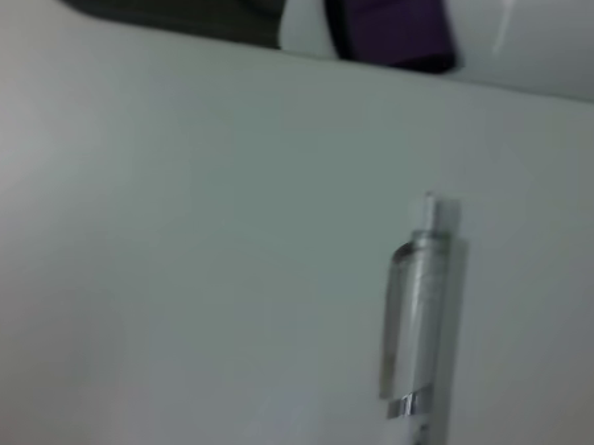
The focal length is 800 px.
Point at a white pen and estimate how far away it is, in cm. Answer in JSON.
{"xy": [419, 263], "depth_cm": 23.4}
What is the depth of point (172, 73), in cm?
26.9
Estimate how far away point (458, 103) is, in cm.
24.3
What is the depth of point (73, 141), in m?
0.276
